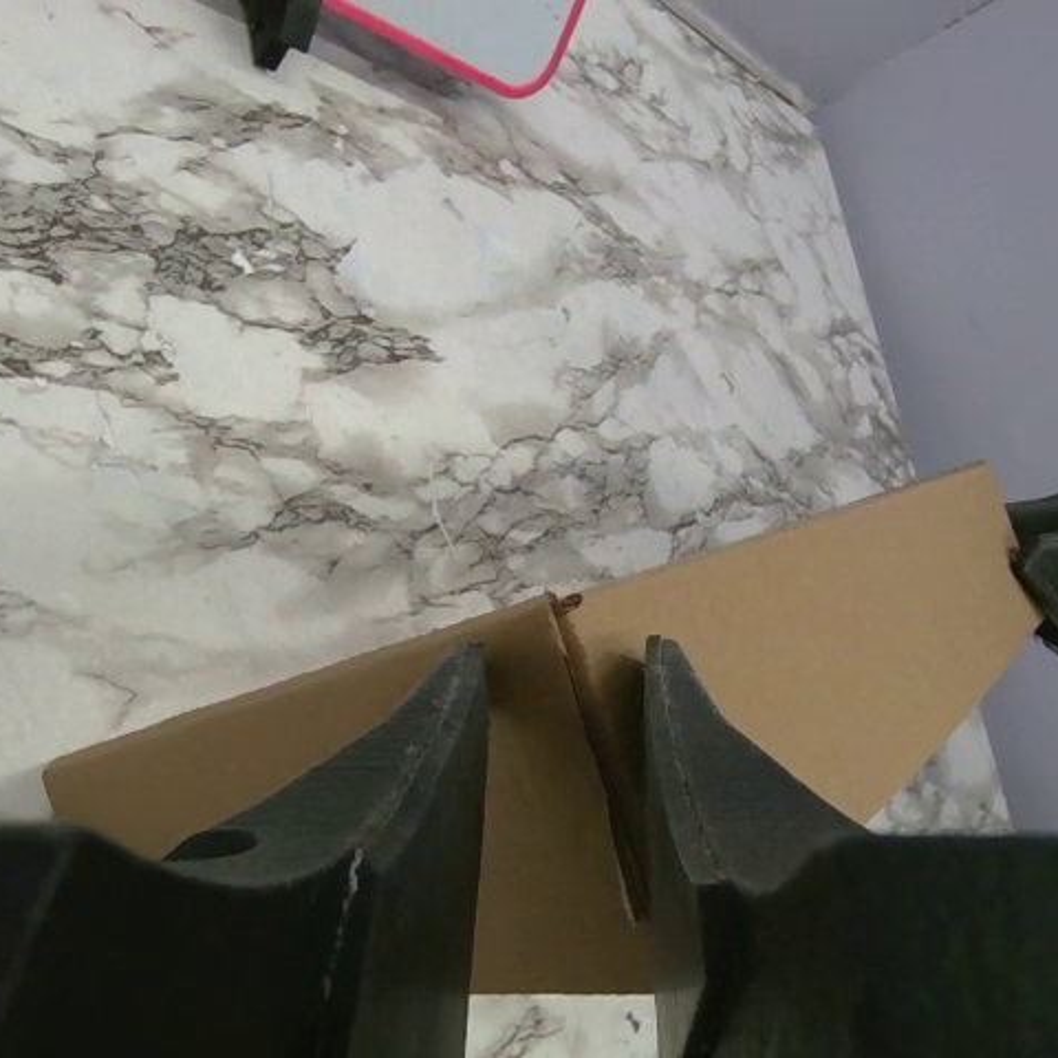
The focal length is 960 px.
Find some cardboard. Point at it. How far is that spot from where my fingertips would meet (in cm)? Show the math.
Where the fingertips would meet: at (563, 661), depth: about 14.9 cm
Cardboard: at (851, 622), depth: about 21.8 cm
Forward = object depth - fingertip depth = 21.8 - 14.9 = 6.9 cm
Right of the fingertips: about 6.2 cm
Down from the fingertips: about 0.0 cm
Straight-line distance = sqrt(forward^2 + right^2 + down^2) = sqrt(6.9^2 + 6.2^2 + 0.0^2) = 9.3 cm
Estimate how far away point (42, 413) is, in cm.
26.9
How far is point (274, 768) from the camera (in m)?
0.19
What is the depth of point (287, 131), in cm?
37.1
